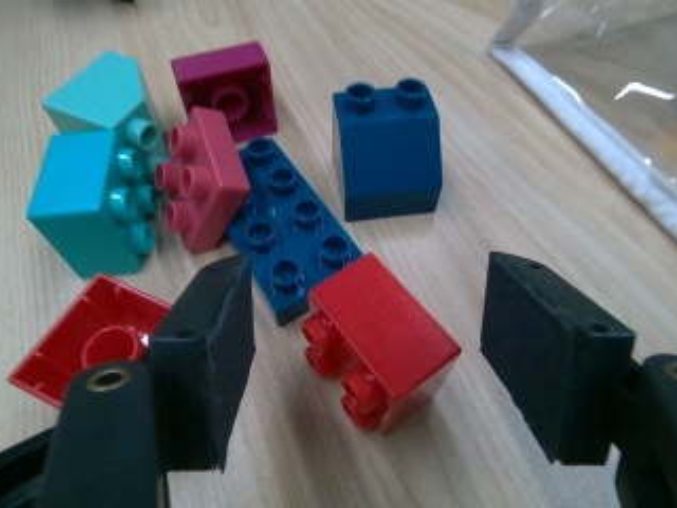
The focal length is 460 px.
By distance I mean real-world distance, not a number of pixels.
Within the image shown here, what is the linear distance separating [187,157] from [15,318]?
0.071m

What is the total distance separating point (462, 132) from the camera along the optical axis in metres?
0.181

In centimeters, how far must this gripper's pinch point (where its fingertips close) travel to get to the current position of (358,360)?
2.1

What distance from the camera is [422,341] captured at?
0.099 metres

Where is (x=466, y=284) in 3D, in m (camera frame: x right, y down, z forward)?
(0.040, 0.010, 0.144)

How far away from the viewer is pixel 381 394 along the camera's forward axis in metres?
0.098

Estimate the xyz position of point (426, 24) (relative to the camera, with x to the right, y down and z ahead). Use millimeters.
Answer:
(43, -112, 224)

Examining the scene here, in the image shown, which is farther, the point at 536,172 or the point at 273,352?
the point at 536,172

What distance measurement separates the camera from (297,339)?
0.133 m

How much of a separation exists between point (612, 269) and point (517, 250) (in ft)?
0.097

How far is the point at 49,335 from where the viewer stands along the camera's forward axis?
0.354ft

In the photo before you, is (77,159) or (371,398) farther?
(77,159)

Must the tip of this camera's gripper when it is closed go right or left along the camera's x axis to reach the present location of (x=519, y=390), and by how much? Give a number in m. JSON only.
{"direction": "right", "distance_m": 0.025}

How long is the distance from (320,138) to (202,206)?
0.065 metres

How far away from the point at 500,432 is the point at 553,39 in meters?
0.185

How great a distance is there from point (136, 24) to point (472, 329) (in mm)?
213

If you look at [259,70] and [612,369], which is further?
[259,70]

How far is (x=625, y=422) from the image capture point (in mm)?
66

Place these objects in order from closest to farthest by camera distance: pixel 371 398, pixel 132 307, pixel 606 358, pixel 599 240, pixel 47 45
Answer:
pixel 606 358 < pixel 371 398 < pixel 132 307 < pixel 599 240 < pixel 47 45

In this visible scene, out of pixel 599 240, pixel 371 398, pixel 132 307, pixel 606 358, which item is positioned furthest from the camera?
pixel 599 240

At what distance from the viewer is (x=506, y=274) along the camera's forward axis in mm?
87

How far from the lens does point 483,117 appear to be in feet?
0.612

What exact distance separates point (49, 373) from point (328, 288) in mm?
70

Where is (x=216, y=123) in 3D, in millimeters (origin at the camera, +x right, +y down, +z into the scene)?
(-36, -39, 137)

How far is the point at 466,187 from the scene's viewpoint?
0.543 ft

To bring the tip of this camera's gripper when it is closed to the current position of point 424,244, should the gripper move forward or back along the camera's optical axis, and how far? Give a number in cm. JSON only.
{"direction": "forward", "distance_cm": 3.9}

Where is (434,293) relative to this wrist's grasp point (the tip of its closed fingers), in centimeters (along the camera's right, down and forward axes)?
(2.2, 0.5, 2.9)
